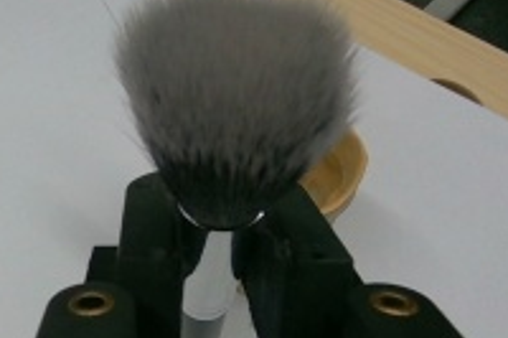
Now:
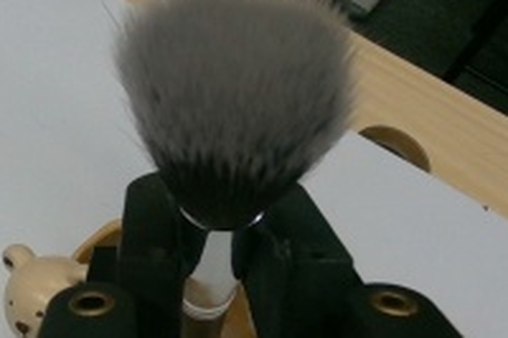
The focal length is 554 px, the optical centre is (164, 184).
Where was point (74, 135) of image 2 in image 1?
hidden
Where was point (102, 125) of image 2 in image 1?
hidden
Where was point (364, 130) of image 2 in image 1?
[426, 82]
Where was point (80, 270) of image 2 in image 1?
hidden
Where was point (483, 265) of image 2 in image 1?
out of view
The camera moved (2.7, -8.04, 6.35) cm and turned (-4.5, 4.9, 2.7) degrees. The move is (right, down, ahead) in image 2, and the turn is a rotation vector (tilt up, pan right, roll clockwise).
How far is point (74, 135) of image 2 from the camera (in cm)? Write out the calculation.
Match in image 1: hidden, so can't triangulate
Depth ≈ 29.5 cm
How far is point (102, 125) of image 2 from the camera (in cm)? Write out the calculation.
Match in image 1: hidden, so can't triangulate
Depth ≈ 30.0 cm
